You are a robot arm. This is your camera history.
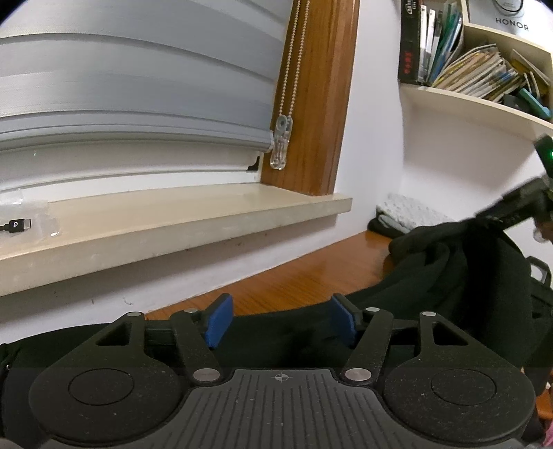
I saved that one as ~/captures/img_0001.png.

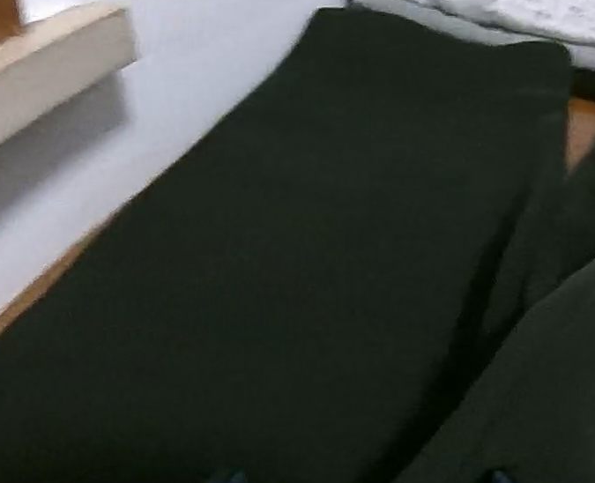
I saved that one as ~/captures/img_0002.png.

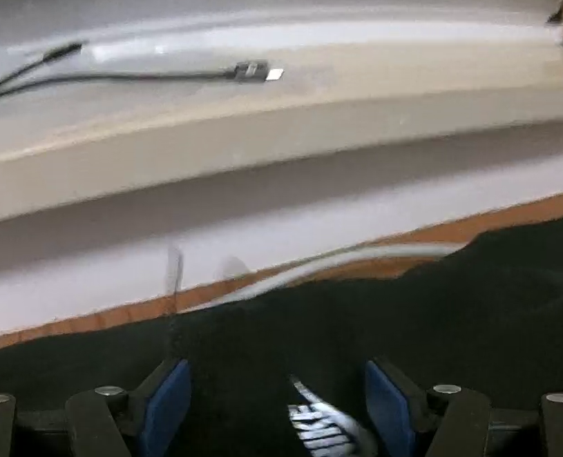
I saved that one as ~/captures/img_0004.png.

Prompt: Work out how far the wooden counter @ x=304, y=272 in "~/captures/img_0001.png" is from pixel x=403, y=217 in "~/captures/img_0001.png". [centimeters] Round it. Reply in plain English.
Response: About 44 cm.

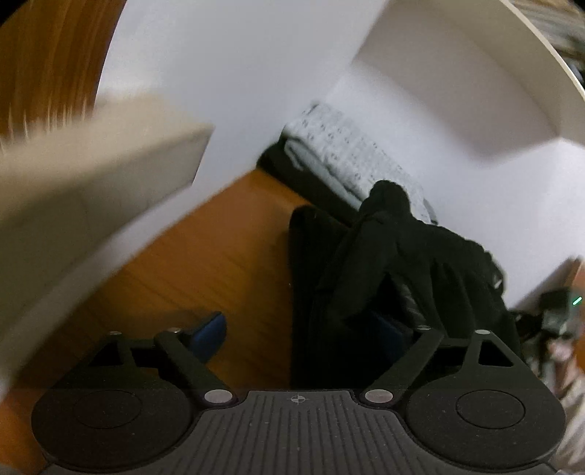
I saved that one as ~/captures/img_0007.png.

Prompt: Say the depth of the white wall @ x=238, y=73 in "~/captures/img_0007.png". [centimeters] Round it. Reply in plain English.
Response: It's 15 cm away.

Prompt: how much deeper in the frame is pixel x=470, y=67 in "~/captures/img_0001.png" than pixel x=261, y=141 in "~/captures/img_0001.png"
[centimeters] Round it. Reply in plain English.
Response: About 11 cm.

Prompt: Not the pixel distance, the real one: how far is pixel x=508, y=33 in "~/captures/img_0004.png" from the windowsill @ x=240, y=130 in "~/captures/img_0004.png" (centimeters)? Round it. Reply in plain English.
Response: Looks like 34 cm.

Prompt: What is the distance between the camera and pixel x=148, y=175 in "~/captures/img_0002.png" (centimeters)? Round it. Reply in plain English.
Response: Maybe 36 cm.

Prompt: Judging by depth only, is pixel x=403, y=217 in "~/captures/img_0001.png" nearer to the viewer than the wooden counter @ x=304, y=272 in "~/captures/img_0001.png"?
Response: no

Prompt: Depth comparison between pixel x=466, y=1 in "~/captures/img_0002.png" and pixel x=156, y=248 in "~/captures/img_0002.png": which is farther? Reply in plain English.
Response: I'd go with pixel x=466, y=1 in "~/captures/img_0002.png".

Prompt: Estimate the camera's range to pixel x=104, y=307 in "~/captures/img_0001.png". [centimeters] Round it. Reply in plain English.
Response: Looks like 21 cm.

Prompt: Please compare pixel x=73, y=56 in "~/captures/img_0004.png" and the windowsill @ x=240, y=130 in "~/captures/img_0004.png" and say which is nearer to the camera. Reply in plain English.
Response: The closer one is the windowsill @ x=240, y=130 in "~/captures/img_0004.png".

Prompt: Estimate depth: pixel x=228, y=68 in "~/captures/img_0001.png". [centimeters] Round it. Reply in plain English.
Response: 30 cm from the camera.

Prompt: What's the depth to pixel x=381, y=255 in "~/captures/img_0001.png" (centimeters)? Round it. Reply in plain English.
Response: About 54 cm.

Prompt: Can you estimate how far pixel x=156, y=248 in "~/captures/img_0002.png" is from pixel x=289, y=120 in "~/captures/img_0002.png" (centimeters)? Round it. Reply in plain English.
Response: Estimated: 13 cm.

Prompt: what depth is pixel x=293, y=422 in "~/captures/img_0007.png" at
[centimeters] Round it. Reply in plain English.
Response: Estimated at 5 cm.

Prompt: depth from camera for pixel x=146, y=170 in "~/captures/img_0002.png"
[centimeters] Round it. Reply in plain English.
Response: About 36 cm.

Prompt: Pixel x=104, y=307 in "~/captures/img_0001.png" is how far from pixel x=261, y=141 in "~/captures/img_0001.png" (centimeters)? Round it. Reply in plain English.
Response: I get 32 cm.

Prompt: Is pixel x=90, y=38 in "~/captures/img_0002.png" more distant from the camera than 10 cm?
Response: yes

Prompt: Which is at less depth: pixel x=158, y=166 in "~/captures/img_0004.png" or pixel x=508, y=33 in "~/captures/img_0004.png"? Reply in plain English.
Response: It looks like pixel x=158, y=166 in "~/captures/img_0004.png" is nearer.

